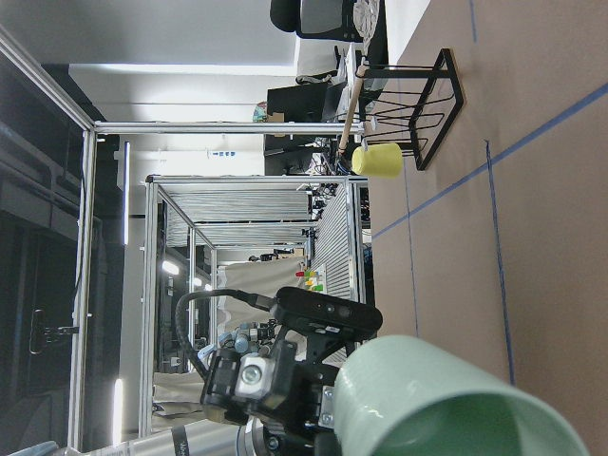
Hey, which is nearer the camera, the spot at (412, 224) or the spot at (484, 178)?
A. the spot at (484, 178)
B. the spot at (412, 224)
A
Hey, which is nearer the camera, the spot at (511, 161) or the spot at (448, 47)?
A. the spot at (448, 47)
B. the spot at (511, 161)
B
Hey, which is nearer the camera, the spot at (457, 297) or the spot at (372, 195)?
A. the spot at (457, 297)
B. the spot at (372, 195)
A
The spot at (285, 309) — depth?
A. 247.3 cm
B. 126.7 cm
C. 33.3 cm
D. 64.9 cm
C
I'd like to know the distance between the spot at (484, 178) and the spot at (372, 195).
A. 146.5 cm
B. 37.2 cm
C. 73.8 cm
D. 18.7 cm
C
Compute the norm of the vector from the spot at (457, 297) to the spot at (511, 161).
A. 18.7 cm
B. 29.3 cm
B
